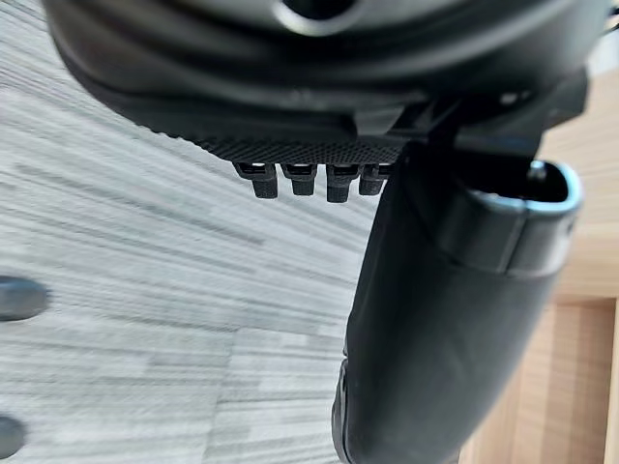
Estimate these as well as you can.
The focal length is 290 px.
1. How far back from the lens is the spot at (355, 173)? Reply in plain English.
From the viewpoint of this photo, the spot at (355, 173) is 11.9 centimetres away.
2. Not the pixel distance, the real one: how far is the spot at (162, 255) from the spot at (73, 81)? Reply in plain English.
The spot at (73, 81) lies at a distance from the spot at (162, 255) of about 32.5 centimetres.
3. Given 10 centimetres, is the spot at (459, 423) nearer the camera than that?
yes
